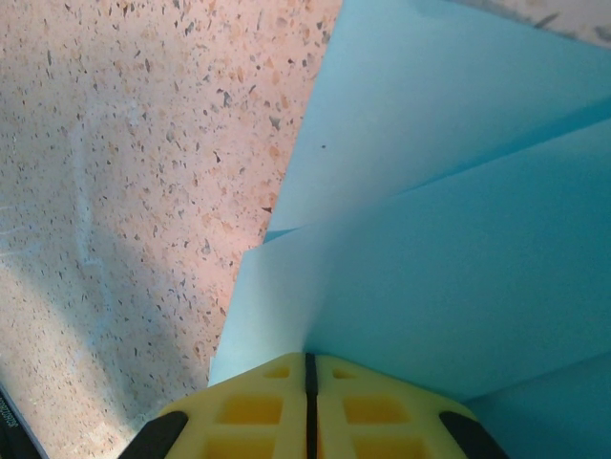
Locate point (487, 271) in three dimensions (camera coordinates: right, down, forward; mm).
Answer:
(30, 6, 63)

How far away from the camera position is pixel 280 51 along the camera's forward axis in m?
0.081

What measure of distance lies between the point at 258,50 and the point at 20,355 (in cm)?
32.0

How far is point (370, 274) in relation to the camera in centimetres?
7.7

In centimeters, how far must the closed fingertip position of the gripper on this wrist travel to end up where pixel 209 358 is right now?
4.5

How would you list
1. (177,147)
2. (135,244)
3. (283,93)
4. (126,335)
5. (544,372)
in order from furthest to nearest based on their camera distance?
(126,335), (135,244), (177,147), (283,93), (544,372)

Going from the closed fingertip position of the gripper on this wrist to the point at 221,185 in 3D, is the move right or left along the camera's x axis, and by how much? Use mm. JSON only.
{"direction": "left", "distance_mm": 25}

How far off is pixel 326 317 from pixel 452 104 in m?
0.052

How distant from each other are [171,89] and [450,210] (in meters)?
0.085

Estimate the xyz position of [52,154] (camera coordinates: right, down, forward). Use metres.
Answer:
(-0.115, -0.036, 0.168)

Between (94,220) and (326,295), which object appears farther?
(94,220)

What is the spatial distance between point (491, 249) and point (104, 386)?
19.8cm

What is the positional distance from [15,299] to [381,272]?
28.9 centimetres

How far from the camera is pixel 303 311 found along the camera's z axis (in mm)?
91

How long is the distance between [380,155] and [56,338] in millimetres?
234

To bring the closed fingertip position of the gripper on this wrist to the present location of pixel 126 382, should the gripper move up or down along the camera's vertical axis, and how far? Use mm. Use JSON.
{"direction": "down", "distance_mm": 33}

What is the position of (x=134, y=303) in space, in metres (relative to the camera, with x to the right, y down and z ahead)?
(-0.069, 0.028, 0.148)

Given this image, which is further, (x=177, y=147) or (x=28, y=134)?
(x=28, y=134)

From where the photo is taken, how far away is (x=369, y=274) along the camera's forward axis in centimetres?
7.7

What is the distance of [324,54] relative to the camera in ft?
0.243

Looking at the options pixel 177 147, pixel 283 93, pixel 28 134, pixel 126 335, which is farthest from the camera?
pixel 28 134

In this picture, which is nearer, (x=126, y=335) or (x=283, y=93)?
(x=283, y=93)

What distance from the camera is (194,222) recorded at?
112mm

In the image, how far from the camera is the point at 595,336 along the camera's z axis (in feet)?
0.182

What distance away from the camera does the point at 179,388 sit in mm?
140

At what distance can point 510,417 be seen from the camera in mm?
65

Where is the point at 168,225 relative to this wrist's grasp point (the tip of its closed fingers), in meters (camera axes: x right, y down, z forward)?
(-0.046, -0.037, 0.028)
